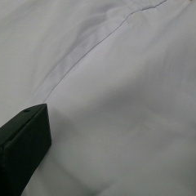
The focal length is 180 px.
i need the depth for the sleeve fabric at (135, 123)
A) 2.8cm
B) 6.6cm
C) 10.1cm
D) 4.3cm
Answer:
C
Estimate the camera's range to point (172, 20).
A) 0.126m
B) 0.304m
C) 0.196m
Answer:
A
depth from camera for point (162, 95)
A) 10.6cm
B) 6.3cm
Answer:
A
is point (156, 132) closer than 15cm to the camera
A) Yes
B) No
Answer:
A
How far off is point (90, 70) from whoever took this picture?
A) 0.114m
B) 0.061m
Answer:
A
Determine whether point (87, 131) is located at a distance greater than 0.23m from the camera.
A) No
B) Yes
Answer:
A
